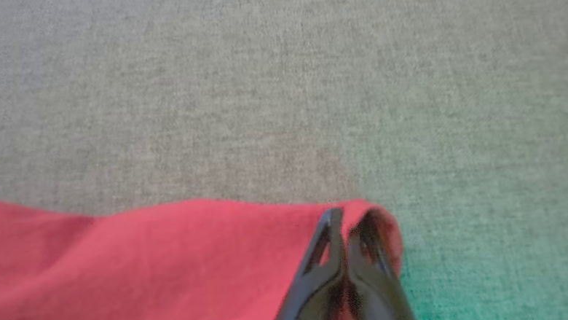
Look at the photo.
[request] What's the depth of the point at (495, 4) in this frame? Roughly is fine.
[reply] 0.13 meters.
[request] What's the depth of the point at (409, 149) in this frame? Roughly is fine.
[reply] 0.11 meters.
[request] What's the depth of the point at (56, 24) in this frame? Roughly is fine.
[reply] 0.19 meters.
[request] What's the depth of the point at (34, 9) in this frame? Roughly is fine.
[reply] 0.20 meters.
[request] What's the depth of the point at (17, 133) in this frame? Roughly is fine.
[reply] 0.16 meters.
[request] What's the depth of the point at (332, 146) in this frame? Roughly is fine.
[reply] 0.12 meters.
[request] depth from camera for the point at (481, 178)
Roughly is fine.
[reply] 0.10 meters.
